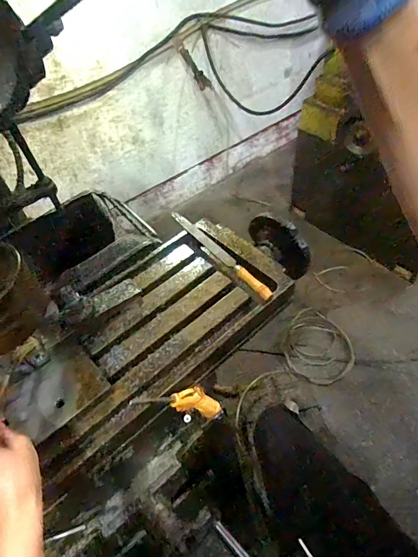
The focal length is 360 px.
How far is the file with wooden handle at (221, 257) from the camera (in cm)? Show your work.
Edges: (172, 217), (270, 300)
Real span ≈ 23.6 cm
Apparent span = √((270 - 172)² + (300 - 217)²) = 128 px
Distance from the camera = focal length × real span / apparent span = 360 × 23.6 / 128 = 66.4 cm
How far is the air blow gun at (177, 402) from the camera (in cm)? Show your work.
Edges: (130, 400), (218, 418)
Real span ≈ 13.3 cm
Apparent span = √((218 - 130)² + (418 - 400)²) = 90 px
Distance from the camera = focal length × real span / apparent span = 360 × 13.3 / 90 = 53.2 cm
